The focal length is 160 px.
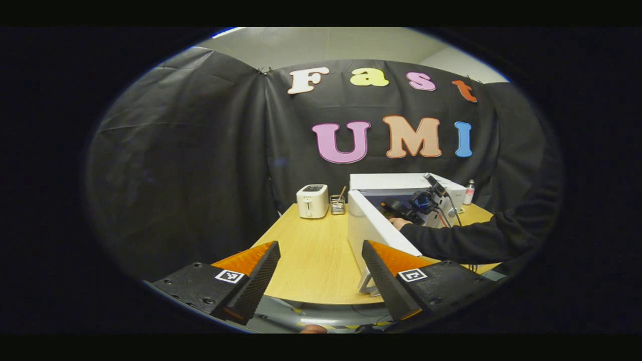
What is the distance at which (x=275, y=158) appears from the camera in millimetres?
897

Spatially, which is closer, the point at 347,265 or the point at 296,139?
the point at 347,265

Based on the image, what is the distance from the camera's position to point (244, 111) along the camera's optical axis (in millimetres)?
718

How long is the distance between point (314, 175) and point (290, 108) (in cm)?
47.4

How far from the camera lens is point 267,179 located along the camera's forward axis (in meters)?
0.936

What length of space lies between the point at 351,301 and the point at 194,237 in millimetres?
654

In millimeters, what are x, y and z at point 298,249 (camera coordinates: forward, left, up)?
(526, 82, -263)

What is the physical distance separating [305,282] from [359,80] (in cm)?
109.5

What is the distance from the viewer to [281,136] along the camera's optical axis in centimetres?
86.3

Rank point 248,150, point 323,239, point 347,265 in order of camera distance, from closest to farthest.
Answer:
1. point 347,265
2. point 323,239
3. point 248,150

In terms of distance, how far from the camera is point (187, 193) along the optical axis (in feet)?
1.578

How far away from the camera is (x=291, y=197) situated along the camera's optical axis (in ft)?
3.111

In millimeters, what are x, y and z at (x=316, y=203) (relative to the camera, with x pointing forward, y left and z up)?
(727, 25, -96)

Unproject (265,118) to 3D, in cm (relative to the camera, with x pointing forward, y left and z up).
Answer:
(84.5, 34.1, 45.4)

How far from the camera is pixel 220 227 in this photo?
637 millimetres

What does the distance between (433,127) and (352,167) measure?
1.911ft

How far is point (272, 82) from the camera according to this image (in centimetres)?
78.1

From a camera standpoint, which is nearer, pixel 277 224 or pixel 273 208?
pixel 277 224

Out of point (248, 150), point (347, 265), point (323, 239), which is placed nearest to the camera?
point (347, 265)

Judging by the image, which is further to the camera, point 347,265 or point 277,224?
point 277,224

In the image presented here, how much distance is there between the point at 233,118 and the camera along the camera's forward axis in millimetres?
665

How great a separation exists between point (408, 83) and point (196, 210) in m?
1.364

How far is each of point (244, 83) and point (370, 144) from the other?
0.833 m
